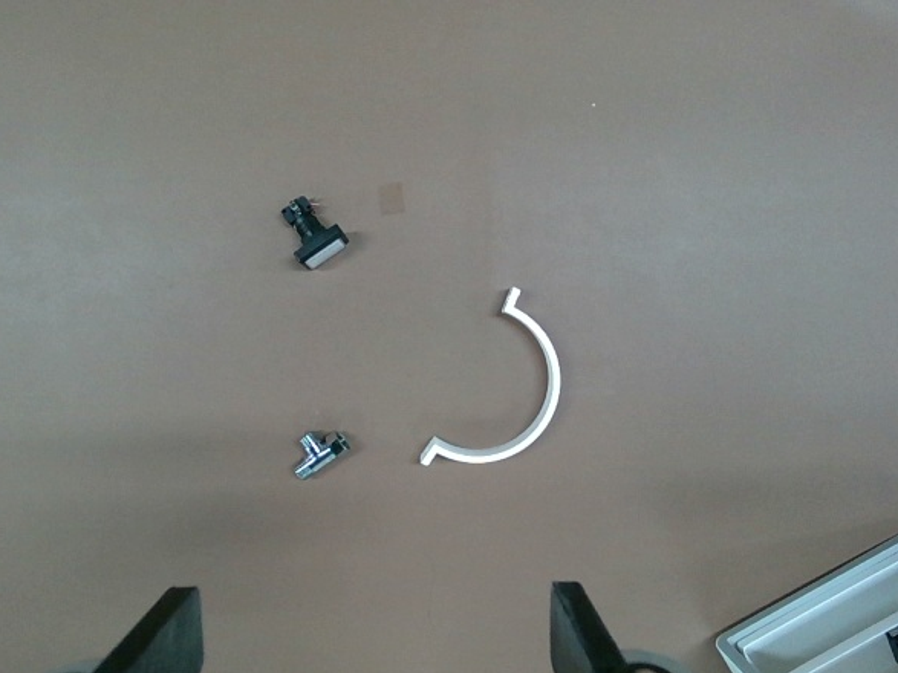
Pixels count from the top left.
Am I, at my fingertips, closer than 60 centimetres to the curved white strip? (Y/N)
Y

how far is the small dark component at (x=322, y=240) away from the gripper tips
About 44.6 centimetres straight-line.

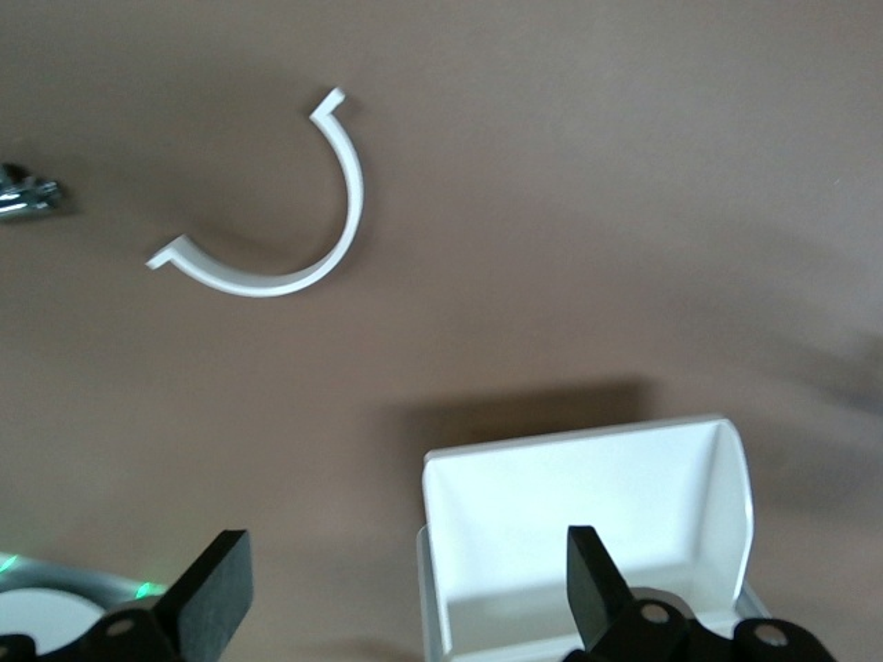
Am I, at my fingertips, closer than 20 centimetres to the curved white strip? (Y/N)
N

